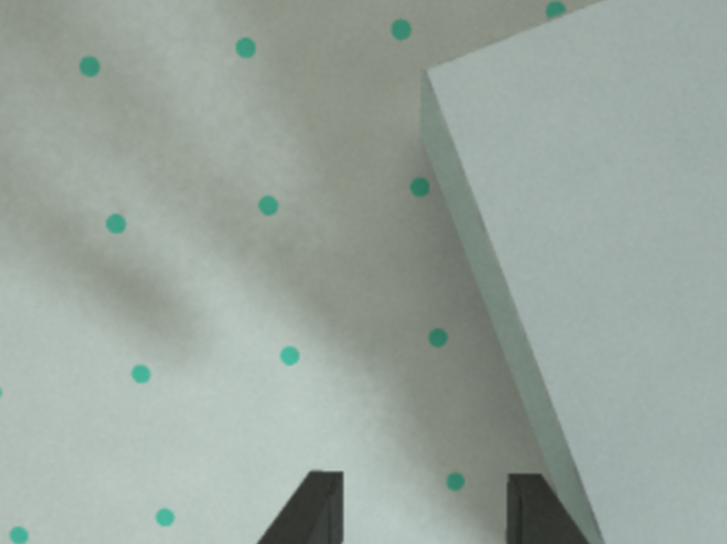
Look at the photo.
How far from the camera would you say the spot at pixel (543, 34) is? Tell me briefly.
Maybe 13.0 centimetres.
What depth does the camera see the spot at pixel (91, 230) at? Tell me briefly.
It's 20.1 centimetres away.
depth of the spot at pixel (225, 49)
Tell me briefly.
Its depth is about 19.8 centimetres.
Give me the direct distance from the spot at pixel (234, 439) to the spot at pixel (91, 230). Tell me briefly.
Approximately 7.5 centimetres.
